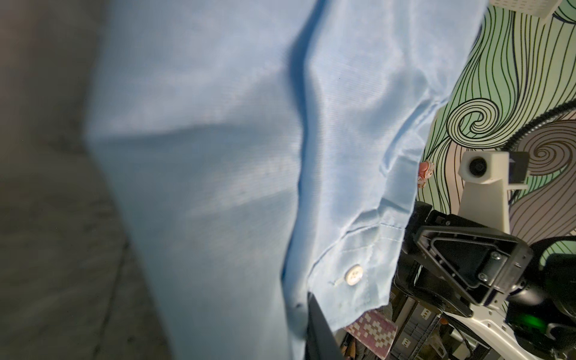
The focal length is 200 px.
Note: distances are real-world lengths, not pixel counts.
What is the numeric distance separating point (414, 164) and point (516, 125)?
2.055 feet

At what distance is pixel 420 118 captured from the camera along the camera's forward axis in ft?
0.36

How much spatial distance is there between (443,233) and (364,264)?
0.400 feet

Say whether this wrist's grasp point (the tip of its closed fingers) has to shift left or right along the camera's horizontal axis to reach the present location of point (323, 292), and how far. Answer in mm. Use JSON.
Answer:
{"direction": "right", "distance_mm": 20}

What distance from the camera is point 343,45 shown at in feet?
0.19

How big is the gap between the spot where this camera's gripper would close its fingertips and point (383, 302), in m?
0.09

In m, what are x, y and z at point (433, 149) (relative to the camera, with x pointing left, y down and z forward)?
(-0.449, -0.099, 0.603)

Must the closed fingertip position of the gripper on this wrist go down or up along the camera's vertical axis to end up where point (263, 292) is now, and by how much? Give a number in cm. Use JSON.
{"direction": "up", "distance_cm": 1.9}

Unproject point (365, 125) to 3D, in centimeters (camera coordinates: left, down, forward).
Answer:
(-3.3, -2.2, 8.2)

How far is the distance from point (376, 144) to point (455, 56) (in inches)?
2.44

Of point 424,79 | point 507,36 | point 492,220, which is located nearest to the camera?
point 424,79

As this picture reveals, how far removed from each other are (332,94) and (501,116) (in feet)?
2.33

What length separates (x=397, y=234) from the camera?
0.13 meters

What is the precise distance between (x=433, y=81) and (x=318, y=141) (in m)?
0.08

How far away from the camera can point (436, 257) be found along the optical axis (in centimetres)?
18.5

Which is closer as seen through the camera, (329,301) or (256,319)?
(256,319)

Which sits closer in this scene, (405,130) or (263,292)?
(263,292)

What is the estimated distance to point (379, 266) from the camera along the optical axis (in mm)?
126

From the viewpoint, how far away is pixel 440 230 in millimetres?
181

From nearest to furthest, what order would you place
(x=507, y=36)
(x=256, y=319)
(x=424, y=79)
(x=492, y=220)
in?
1. (x=256, y=319)
2. (x=424, y=79)
3. (x=492, y=220)
4. (x=507, y=36)

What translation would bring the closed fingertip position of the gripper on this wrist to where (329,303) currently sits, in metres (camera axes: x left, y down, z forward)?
(-0.025, 0.007, 0.011)

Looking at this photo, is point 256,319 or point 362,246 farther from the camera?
point 362,246

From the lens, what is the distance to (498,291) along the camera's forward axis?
6.97 inches

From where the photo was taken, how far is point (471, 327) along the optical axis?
32.1 cm

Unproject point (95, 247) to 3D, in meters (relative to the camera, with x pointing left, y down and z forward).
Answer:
(0.033, 0.010, 0.036)

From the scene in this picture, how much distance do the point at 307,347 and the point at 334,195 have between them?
2.08 inches

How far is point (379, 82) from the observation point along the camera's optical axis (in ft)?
0.26
